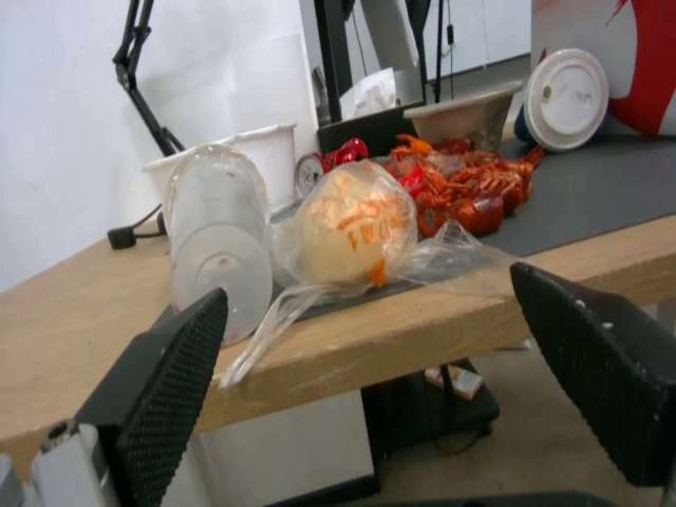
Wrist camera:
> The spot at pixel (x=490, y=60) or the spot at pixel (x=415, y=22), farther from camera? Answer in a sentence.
I'd go with the spot at pixel (x=490, y=60).
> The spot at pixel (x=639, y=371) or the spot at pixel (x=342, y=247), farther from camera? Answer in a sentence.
I'd go with the spot at pixel (x=342, y=247).
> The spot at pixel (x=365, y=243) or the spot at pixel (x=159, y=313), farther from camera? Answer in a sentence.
I'd go with the spot at pixel (x=159, y=313).
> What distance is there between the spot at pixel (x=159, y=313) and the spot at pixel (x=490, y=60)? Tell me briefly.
Somewhere around 275.7 centimetres.
